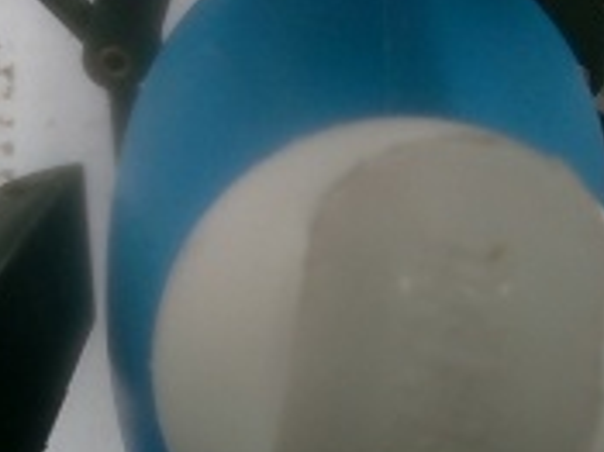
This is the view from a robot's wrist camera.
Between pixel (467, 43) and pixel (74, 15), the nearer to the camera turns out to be pixel (467, 43).
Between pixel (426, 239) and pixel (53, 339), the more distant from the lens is pixel (53, 339).
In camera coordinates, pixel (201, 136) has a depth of 6.4 centimetres.
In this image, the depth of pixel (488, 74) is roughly 6.9 centimetres.
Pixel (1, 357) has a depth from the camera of 7.2 centimetres.
